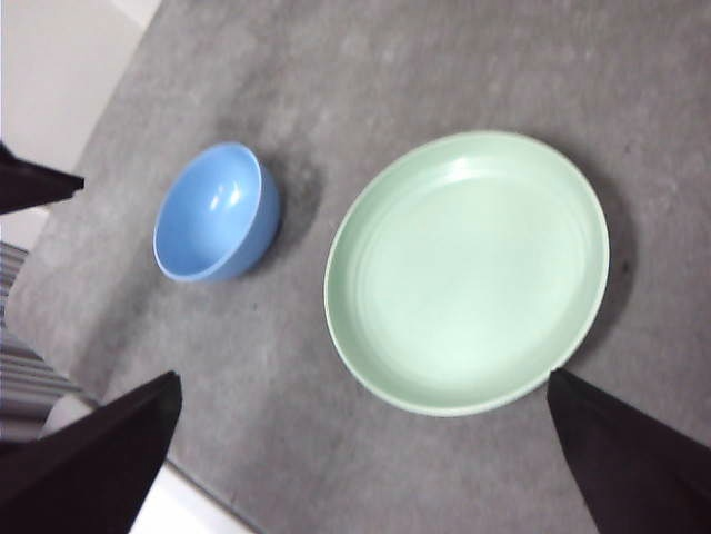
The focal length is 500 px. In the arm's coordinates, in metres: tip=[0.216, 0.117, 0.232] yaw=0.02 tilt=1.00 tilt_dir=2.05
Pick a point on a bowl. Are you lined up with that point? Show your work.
Bowl: pixel (218, 216)
Going straight down, the gripper lands at: (578, 467)
Offset right in the picture ≈ -0.298 m
Offset up in the picture ≈ 0.249 m
Picture right, in the arm's axes = (cos(yaw), sin(yaw)) = (cos(0.02), sin(0.02)) = (1.000, 0.020)
Picture up, in the arm's axes = (-sin(yaw), cos(yaw)) = (-0.020, 1.000)
Move = offset right × picture right + offset up × picture up = -0.298 × (1.000, 0.020) + 0.249 × (-0.020, 1.000) = (-0.303, 0.243) m
New position = tip + move = (0.216, 0.117) + (-0.303, 0.243) = (-0.087, 0.360) m
Distance to move = √((-0.303)² + 0.243²) = 0.388 m
Lined up (within 0.02 m)? 0.388 ≥ 0.02, so no
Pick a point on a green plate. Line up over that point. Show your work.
Green plate: pixel (470, 255)
Going straight down, the gripper lands at: (578, 467)
Offset right in the picture ≈ -0.043 m
Offset up in the picture ≈ 0.139 m
Picture right, in the arm's axes = (cos(yaw), sin(yaw)) = (cos(0.02), sin(0.02)) = (1.000, 0.020)
Picture up, in the arm's axes = (-sin(yaw), cos(yaw)) = (-0.020, 1.000)
Move = offset right × picture right + offset up × picture up = -0.043 × (1.000, 0.020) + 0.139 × (-0.020, 1.000) = (-0.046, 0.138) m
New position = tip + move = (0.216, 0.117) + (-0.046, 0.138) = (0.170, 0.255) m
Distance to move = √((-0.046)² + 0.138²) = 0.145 m
Lined up before moving (within 0.02 m)? 0.145 ≥ 0.02, so no
